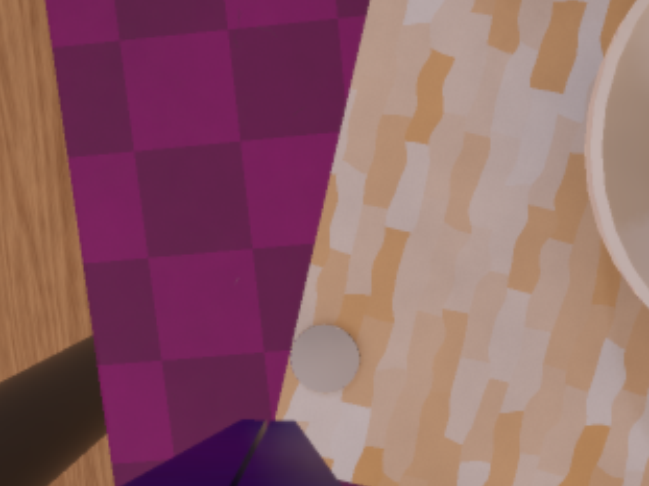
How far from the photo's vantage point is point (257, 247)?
0.248 metres

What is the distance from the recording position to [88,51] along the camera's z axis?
0.813ft

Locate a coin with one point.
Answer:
[324,357]

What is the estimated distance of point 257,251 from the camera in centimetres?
24.8

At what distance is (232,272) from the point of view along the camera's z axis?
0.250 m

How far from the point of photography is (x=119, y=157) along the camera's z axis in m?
0.250

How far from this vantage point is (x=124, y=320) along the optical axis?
255 mm
